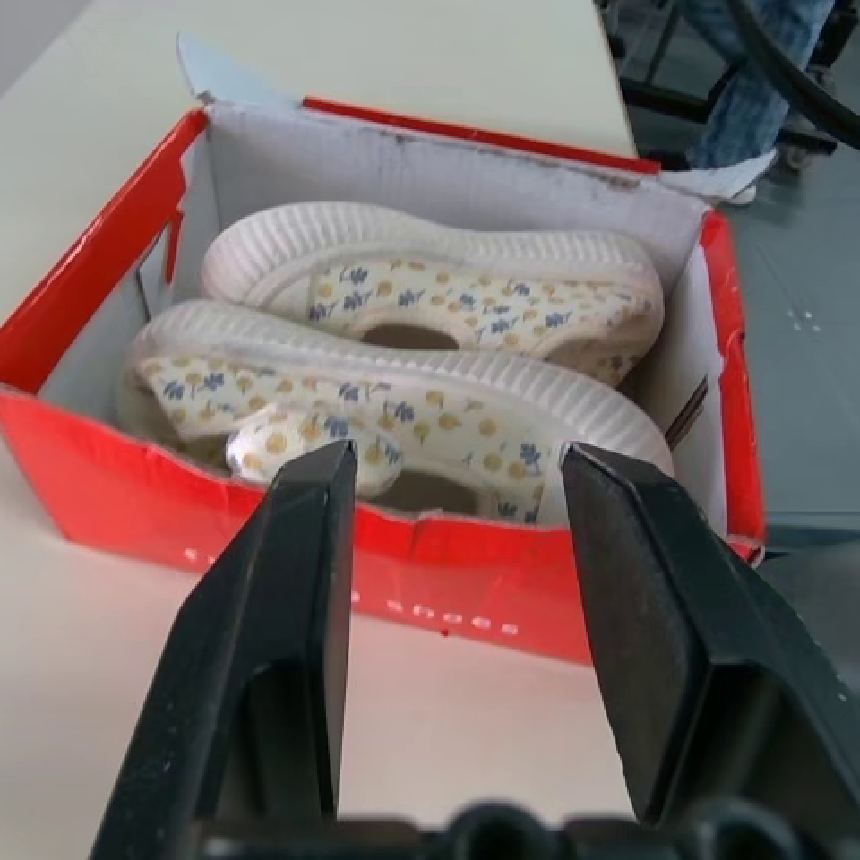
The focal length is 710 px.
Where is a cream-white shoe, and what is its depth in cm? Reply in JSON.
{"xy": [352, 269], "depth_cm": 22.7}
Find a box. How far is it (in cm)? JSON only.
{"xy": [495, 583], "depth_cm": 18.9}
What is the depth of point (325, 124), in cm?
25.5
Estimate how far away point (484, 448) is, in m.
0.189
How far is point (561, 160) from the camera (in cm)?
24.9
